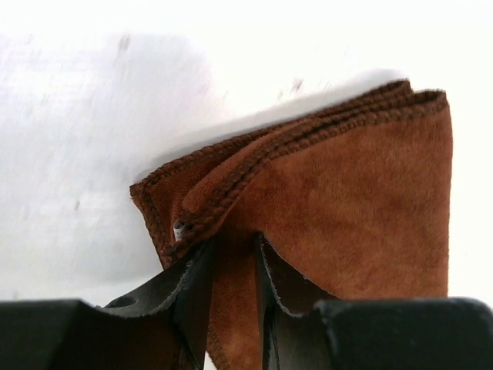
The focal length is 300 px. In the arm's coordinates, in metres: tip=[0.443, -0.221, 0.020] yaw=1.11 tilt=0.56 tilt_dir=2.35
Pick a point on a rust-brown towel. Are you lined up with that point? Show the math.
Rust-brown towel: pixel (343, 184)
Spot straight below the gripper: (234, 237)
Error right in the picture ≈ 0.054 m
Error up in the picture ≈ 0.026 m
Picture right, in the arm's axes = (cos(yaw), sin(yaw)) = (cos(1.11), sin(1.11)) = (0.445, 0.896)
Picture up, in the arm's axes = (-sin(yaw), cos(yaw)) = (-0.896, 0.445)
Move = error right × picture right + error up × picture up = 0.054 × (0.445, 0.896) + 0.026 × (-0.896, 0.445) = (0.001, 0.060) m
Goal = tip + move = (0.443, -0.221) + (0.001, 0.060) = (0.444, -0.161) m
Distance to move = √(0.001² + 0.060²) = 0.060 m
Lined up (within 0.02 m)? 0.060 ≥ 0.02, so no
